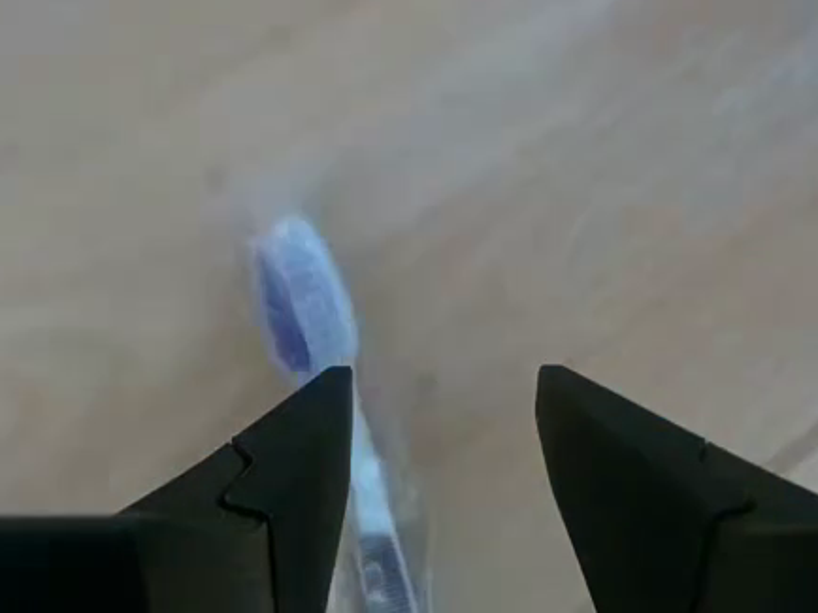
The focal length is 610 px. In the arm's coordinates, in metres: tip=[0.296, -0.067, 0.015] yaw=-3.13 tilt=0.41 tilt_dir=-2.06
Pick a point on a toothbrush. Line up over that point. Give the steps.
Toothbrush: at (298, 281)
Spot straight below the gripper: (409, 367)
Error right in the image ≈ -0.024 m
Error up in the image ≈ 0.019 m
Image right, in the arm's axes = (cos(yaw), sin(yaw)) = (cos(-3.13), sin(-3.13)) = (-1.000, -0.012)
Image up, in the arm's axes = (-sin(yaw), cos(yaw)) = (0.012, -1.000)
Move = error right × image right + error up × image up = -0.024 × (-1.000, -0.012) + 0.019 × (0.012, -1.000) = (0.024, -0.019) m
Goal = tip + move = (0.296, -0.067) + (0.024, -0.019) = (0.320, -0.086) m
Distance to move = √(0.024² + (-0.019)²) = 0.031 m
Lined up already (within 0.02 m)? 0.031 ≥ 0.02, so no
